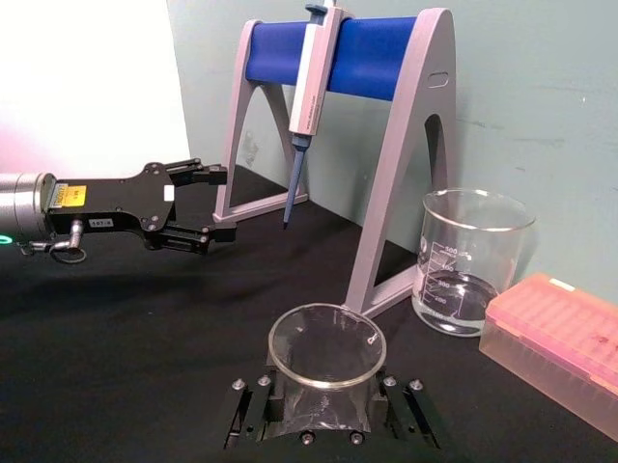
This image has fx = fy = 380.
The spot at (x=84, y=84) is farther from the camera than the spot at (x=437, y=186) by 494 mm.
The camera's distance to the spot at (x=49, y=66) comes out to 842 mm.
In camera coordinates, the spot at (x=165, y=199) has a depth of 334 mm.
Checking the spot at (x=407, y=335) against the spot at (x=524, y=374), the one with less depth is the spot at (x=524, y=374).
The distance from the spot at (x=524, y=374) to the spot at (x=84, y=84) is 1024 mm.
From where the picture was taken, the spot at (x=177, y=323) is about 375 mm away.
